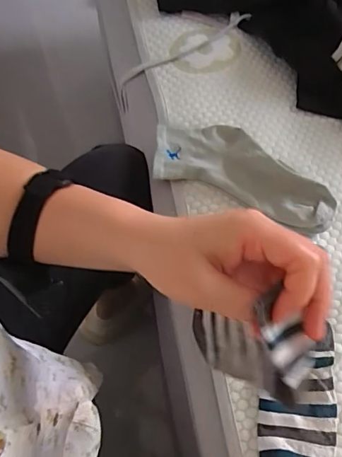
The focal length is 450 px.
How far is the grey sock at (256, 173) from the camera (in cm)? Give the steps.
Edge pixels: (156, 138), (336, 206)
Actual size: about 23.1 cm
Apparent size = sqrt((336 - 156)^2 + (206 - 138)^2) = 192 px
Distance from the camera = focal length * actual size / apparent size = 450 * 23.1 / 192 = 54.1 cm
